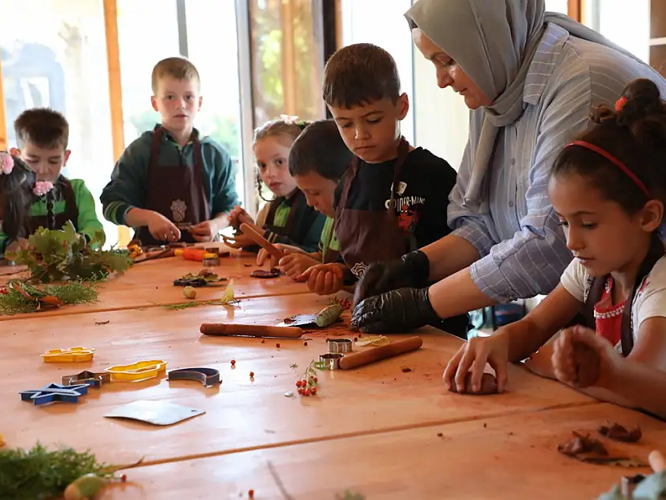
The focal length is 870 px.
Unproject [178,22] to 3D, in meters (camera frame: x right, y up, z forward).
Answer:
(-1.02, 1.50, 5.78)

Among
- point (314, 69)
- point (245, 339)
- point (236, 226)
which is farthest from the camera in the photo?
point (314, 69)

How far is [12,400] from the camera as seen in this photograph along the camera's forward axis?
1411 mm

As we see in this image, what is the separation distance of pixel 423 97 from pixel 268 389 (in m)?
4.31

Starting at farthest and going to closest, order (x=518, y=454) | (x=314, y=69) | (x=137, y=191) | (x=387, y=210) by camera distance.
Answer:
(x=314, y=69)
(x=137, y=191)
(x=387, y=210)
(x=518, y=454)

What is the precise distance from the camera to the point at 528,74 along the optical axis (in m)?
1.90

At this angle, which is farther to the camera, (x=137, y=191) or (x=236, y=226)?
(x=137, y=191)

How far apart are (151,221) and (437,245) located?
1.88 meters

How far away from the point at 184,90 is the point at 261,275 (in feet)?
6.00

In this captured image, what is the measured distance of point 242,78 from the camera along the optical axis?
5.76 m

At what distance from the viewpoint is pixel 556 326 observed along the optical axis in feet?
5.42

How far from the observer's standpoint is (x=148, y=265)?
3.06 metres

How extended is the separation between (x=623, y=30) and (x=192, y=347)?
2814mm

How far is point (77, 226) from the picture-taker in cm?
366

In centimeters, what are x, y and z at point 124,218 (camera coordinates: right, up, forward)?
(-96, 14, 402)

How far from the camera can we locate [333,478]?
3.37ft

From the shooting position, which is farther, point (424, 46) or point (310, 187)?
point (310, 187)

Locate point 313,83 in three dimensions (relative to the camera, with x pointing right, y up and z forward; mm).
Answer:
(-123, 1074, 5638)

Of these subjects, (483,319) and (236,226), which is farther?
(483,319)

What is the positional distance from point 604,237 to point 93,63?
4.91 meters

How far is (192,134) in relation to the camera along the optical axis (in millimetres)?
4375

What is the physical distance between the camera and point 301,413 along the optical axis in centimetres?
128

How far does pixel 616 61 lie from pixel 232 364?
3.20 feet
